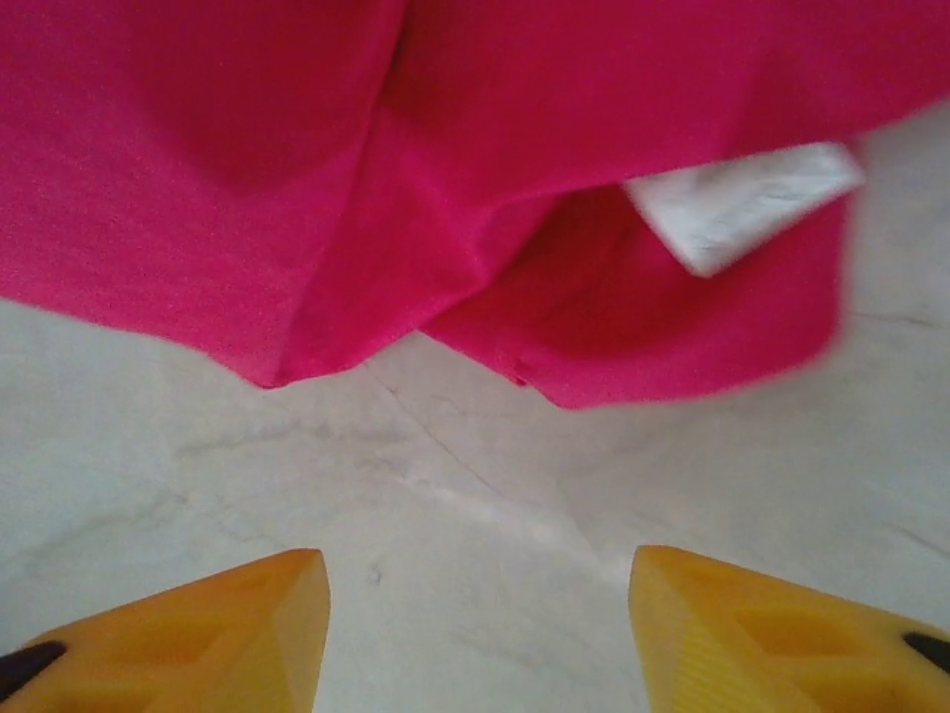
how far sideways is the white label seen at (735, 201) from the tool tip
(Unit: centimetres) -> 4.4 centimetres right.
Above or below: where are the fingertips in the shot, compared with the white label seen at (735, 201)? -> Below.
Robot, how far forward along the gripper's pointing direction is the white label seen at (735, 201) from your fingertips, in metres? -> Approximately 0.033 metres.
